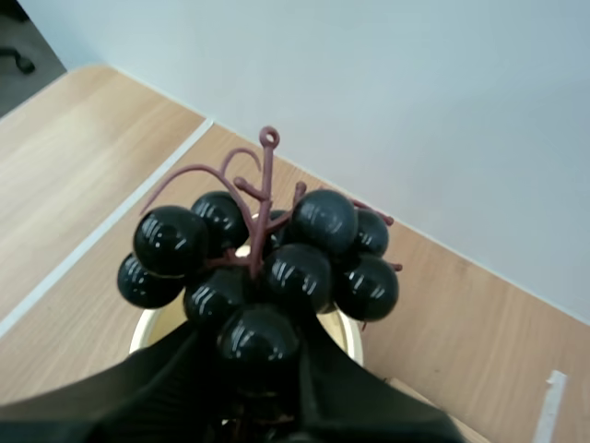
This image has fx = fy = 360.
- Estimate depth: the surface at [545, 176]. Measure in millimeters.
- 245 millimeters
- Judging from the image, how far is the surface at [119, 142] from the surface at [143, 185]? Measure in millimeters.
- 77 millimeters
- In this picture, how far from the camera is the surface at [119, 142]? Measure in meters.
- 0.434 meters
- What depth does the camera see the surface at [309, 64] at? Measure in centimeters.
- 28.9 centimeters
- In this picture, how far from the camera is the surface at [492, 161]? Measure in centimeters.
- 26.1 centimeters
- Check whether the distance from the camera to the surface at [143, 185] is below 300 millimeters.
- no
